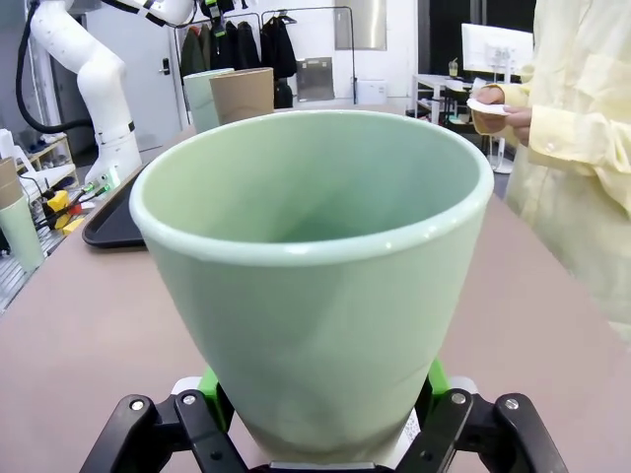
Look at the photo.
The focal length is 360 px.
Depth-wise, the spot at (x=193, y=289) or the spot at (x=297, y=420): which comes first?
Options: the spot at (x=193, y=289) | the spot at (x=297, y=420)
the spot at (x=193, y=289)
What's the depth of the spot at (x=508, y=252) in this frame?
Options: 323 millimeters | 694 millimeters
323 millimeters
Estimate the true distance between the spot at (x=407, y=84) and the spot at (x=608, y=328).
Options: 4321 millimeters | 2565 millimeters | 1523 millimeters
4321 millimeters
closer to camera: the spot at (x=608, y=328) or the spot at (x=407, y=84)?
Options: the spot at (x=407, y=84) | the spot at (x=608, y=328)
the spot at (x=608, y=328)
Is the spot at (x=158, y=19) nearer the camera than the spot at (x=291, y=233) is?
Options: Yes | No
No
What's the distance between the spot at (x=158, y=19) and the spot at (x=291, y=233)?
Options: 1055 millimeters | 694 millimeters | 456 millimeters
1055 millimeters
